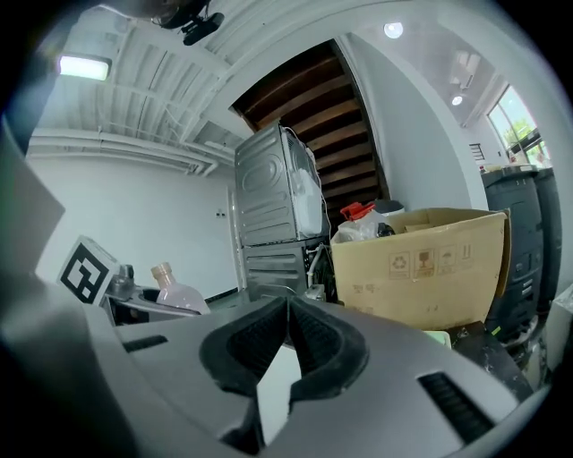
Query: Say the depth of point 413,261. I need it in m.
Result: It's 0.24 metres away.
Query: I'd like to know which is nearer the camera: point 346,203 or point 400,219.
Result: Point 400,219, it seems.
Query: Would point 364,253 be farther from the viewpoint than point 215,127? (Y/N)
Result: N
